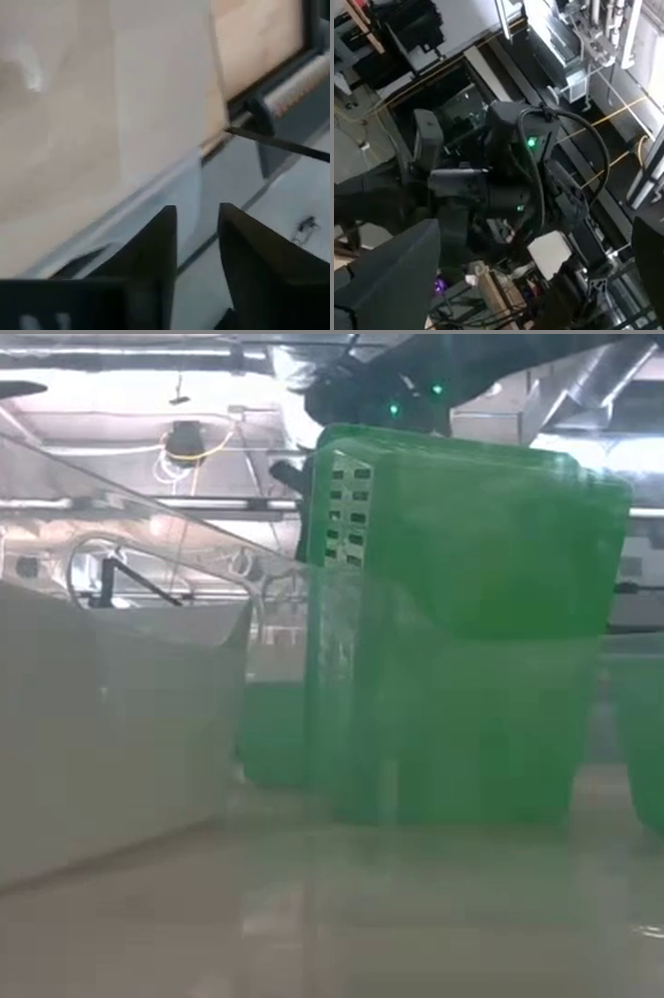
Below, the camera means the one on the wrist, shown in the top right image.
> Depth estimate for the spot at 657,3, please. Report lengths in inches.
roughly 130.1 in
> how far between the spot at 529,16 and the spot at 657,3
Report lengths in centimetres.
roughly 189.3 cm
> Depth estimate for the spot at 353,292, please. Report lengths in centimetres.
roughly 6.3 cm
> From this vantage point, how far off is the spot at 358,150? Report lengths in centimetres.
roughly 378.4 cm
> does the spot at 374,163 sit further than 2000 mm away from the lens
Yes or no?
yes
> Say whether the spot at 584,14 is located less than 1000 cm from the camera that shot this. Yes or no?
yes
